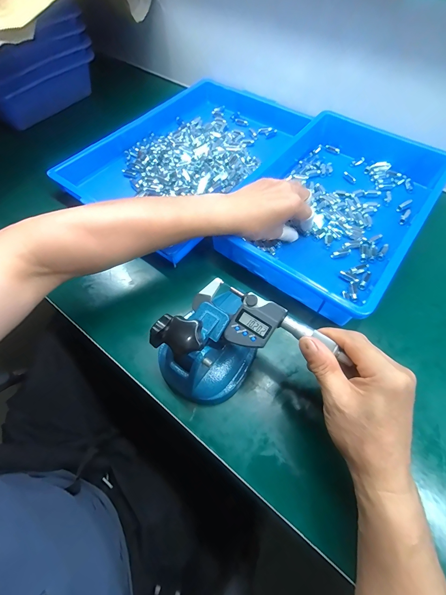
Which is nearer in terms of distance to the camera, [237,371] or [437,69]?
[237,371]

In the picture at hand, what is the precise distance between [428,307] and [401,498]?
0.886 ft

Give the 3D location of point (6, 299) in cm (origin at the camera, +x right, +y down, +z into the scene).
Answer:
(-20.1, 0.2, 26.1)

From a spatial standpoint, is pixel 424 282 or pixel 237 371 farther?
pixel 424 282

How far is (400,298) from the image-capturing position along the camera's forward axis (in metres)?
0.394

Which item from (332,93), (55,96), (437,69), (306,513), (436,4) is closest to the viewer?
(306,513)

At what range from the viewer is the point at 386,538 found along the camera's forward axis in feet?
0.682

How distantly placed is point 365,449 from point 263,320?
0.435ft

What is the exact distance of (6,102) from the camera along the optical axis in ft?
1.787

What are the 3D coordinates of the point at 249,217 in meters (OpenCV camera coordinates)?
(0.032, -0.098, 0.341)

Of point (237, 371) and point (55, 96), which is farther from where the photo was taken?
point (55, 96)

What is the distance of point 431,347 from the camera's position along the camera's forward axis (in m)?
0.358

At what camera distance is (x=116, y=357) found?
36.4cm

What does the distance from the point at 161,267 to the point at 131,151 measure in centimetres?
28.6

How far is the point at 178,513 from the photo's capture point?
43.9cm

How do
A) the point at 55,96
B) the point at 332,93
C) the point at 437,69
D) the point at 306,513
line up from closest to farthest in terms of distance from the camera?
the point at 306,513 < the point at 437,69 < the point at 332,93 < the point at 55,96

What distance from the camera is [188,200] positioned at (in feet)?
1.130

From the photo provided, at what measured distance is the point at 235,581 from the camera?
375 millimetres

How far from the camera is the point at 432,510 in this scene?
0.277m

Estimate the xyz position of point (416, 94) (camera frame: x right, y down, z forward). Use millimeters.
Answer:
(321, -337, 466)

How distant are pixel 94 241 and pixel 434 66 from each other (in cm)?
56.9

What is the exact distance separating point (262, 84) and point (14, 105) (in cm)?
50.4

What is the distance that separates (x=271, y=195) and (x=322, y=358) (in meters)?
0.212
